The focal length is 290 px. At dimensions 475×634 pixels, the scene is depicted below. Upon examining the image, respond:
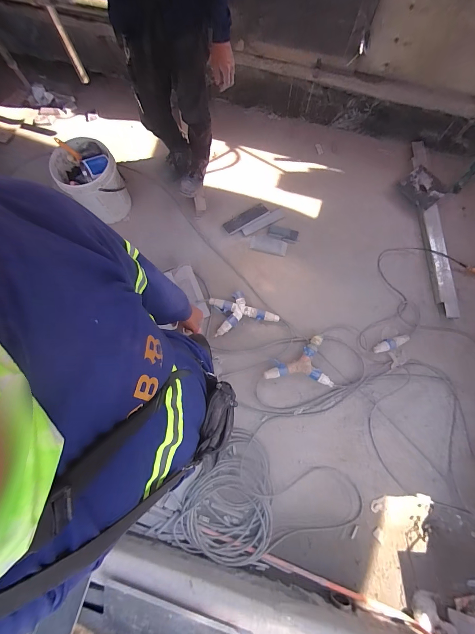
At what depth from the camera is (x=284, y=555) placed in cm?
127.1

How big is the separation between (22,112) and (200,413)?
249.6cm

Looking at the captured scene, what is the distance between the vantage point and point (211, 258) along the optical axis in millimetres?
1656

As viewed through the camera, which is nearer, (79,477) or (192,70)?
(79,477)

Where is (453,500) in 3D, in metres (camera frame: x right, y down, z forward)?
(0.975, 0.826, 1.313)

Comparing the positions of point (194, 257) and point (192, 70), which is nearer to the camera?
point (192, 70)

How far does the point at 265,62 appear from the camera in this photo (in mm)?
1646

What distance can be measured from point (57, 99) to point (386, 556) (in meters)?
3.19

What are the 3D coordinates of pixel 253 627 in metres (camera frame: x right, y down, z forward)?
(0.057, 1.114, 1.045)

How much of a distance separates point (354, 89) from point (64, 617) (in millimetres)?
2723

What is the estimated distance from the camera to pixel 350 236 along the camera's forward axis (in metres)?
1.70

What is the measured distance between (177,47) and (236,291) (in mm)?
996

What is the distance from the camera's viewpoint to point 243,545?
1.27m

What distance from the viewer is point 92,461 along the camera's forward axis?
0.24 meters

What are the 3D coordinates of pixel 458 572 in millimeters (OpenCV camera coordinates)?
(952, 1098, 1252)

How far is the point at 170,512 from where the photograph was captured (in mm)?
1307

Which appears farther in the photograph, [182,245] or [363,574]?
[182,245]

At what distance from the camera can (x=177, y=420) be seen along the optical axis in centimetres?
39.4

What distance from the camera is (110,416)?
25.7 cm

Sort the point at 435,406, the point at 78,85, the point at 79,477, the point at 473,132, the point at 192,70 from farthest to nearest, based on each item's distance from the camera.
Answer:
1. the point at 78,85
2. the point at 473,132
3. the point at 435,406
4. the point at 192,70
5. the point at 79,477

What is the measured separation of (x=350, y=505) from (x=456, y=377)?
2.688ft

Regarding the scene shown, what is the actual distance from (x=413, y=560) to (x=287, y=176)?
2.06 metres

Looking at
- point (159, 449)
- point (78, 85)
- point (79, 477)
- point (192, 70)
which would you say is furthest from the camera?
point (78, 85)
